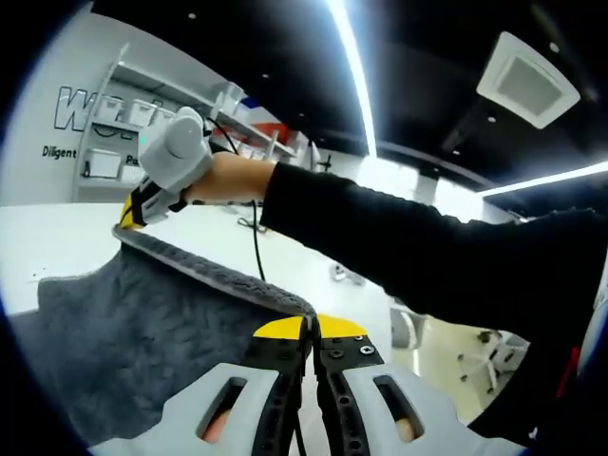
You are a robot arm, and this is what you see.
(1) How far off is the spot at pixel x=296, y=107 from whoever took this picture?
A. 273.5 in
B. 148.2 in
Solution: B.
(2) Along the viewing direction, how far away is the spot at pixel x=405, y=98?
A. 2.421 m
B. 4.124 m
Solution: A.
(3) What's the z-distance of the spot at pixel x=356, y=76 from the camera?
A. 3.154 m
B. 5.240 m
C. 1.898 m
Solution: C.
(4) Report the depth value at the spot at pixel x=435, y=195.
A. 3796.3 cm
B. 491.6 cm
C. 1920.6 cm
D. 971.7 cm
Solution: B.
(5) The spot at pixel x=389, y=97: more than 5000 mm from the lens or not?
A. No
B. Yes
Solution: A.
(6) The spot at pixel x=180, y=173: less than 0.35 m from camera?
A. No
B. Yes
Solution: B.
